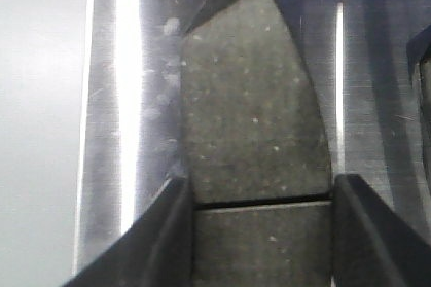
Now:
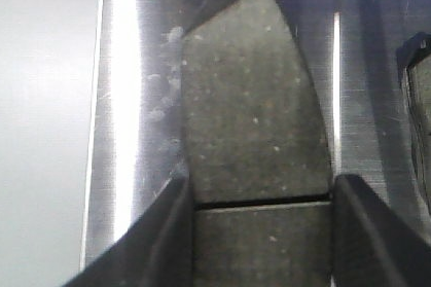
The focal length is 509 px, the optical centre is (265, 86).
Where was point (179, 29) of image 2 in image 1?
[175, 21]
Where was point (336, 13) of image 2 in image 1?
[341, 4]
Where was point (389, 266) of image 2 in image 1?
on the gripper
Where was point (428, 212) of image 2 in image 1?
out of view
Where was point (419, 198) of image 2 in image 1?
[428, 201]
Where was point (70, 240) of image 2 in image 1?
[69, 225]
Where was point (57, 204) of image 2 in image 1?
[55, 189]
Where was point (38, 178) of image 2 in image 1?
[36, 164]
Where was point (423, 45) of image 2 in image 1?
out of view
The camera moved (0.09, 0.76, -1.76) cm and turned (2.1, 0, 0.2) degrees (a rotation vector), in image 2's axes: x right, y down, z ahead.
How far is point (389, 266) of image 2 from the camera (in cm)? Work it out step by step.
In image 1: it moves with the camera, so can't triangulate
Depth: about 7.9 cm
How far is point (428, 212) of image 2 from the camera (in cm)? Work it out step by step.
In image 1: out of view, so can't triangulate
Depth: about 27.1 cm
